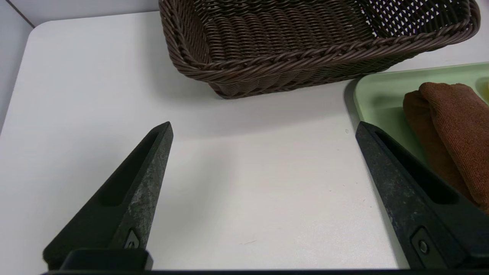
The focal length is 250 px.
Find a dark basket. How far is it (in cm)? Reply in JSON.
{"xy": [305, 42], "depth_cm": 33.3}
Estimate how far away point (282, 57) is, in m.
0.211
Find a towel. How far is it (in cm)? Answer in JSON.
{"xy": [450, 126], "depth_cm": 22.9}
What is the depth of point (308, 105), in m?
0.307
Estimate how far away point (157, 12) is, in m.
0.372
